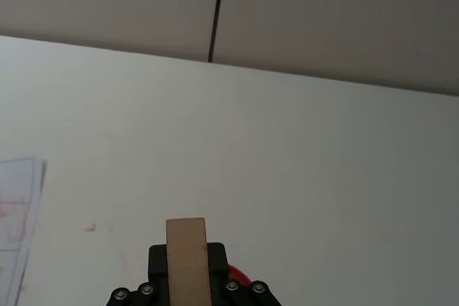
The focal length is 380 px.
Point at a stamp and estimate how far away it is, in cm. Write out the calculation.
Location: (187, 272)
Edges: (168, 275), (208, 273)
Size in the image = √((208 - 168)² + (275 - 273)²) = 40 px
Real size ≈ 1.6 cm
Depth = focal length × real size / size in the image = 380 × 1.6 / 40 = 15.2 cm
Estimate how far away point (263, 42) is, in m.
0.400
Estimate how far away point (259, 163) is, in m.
0.322
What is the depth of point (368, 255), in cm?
28.2
